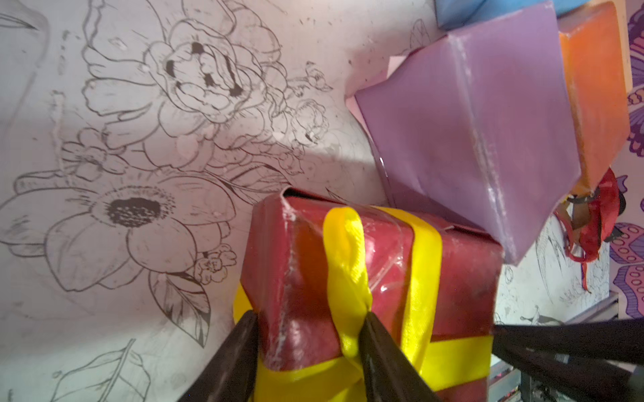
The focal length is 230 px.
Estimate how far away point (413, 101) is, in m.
0.136
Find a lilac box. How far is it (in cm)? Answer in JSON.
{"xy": [466, 119], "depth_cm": 11.7}
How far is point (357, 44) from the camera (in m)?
0.181
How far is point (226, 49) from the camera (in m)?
0.139
